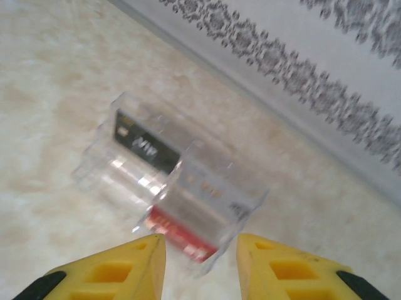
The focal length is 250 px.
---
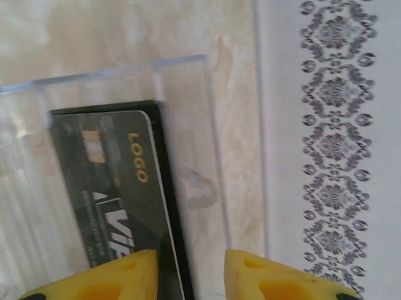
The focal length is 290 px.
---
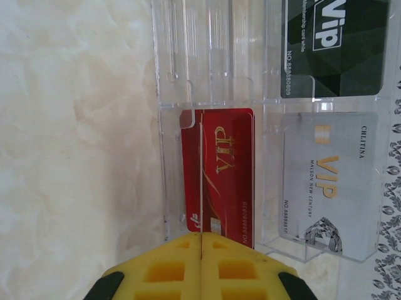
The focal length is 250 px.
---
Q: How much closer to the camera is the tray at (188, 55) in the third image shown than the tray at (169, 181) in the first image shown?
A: 13.3 centimeters.
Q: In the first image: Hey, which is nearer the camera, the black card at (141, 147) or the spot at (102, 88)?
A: The black card at (141, 147).
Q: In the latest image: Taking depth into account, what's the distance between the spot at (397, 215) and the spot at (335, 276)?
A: Roughly 12.7 centimeters.
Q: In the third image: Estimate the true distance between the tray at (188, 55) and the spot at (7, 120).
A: Roughly 11.0 centimeters.
